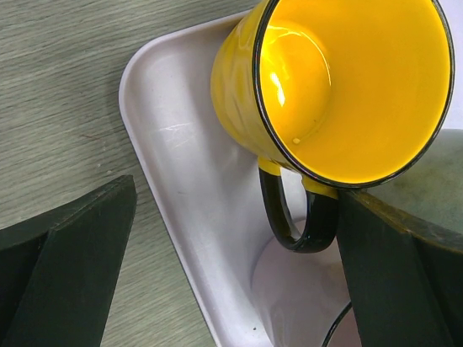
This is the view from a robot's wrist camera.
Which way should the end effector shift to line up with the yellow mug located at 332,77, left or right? Right for the yellow mug located at 332,77.
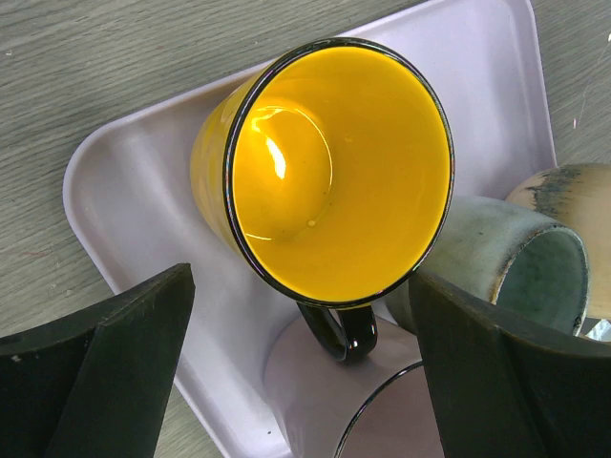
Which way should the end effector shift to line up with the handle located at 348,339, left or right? Right for the handle located at 348,339.
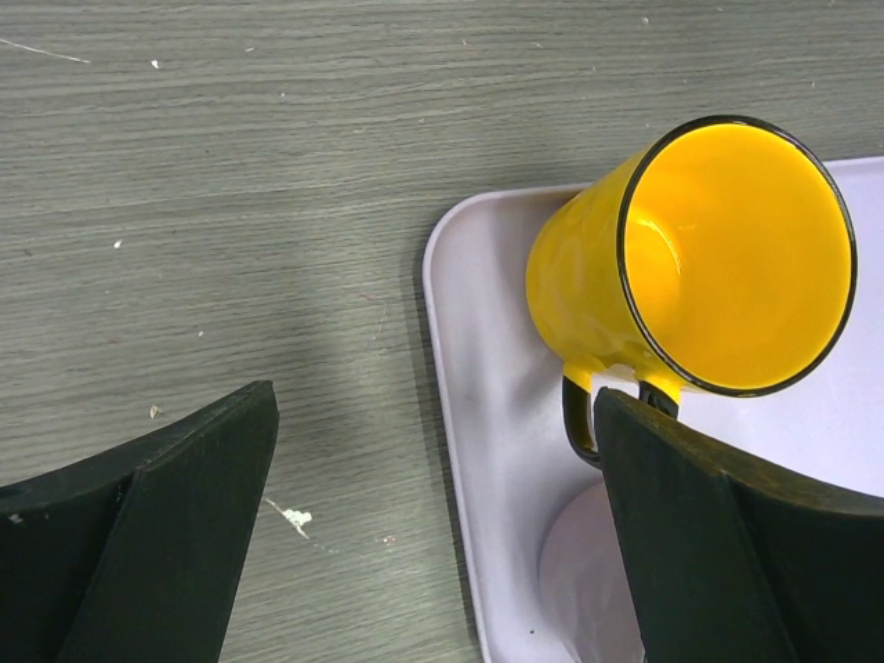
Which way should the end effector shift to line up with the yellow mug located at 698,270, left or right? Right for the yellow mug located at 698,270.
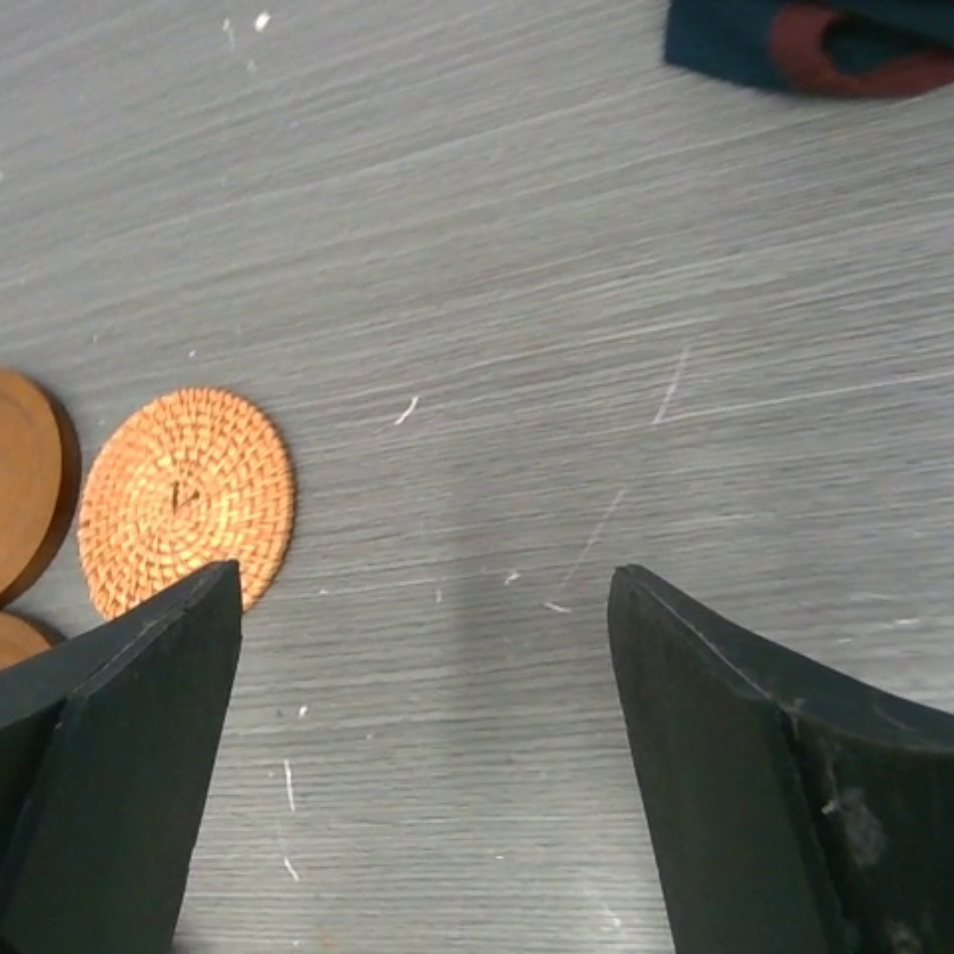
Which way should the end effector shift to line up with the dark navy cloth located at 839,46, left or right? Right for the dark navy cloth located at 839,46.
